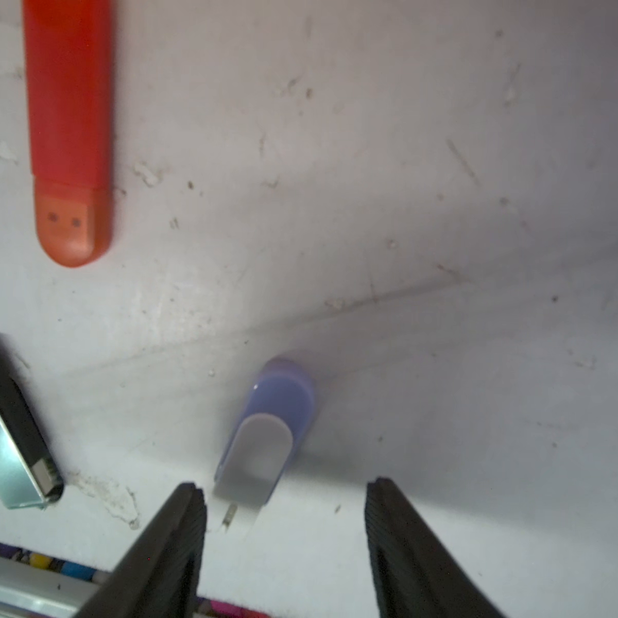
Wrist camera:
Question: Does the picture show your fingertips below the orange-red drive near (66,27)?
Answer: Yes.

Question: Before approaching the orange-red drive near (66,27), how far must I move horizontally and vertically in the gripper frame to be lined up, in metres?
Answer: Left by 0.047 metres / up by 0.104 metres.

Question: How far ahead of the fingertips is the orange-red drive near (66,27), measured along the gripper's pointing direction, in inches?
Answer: About 1.1 inches.

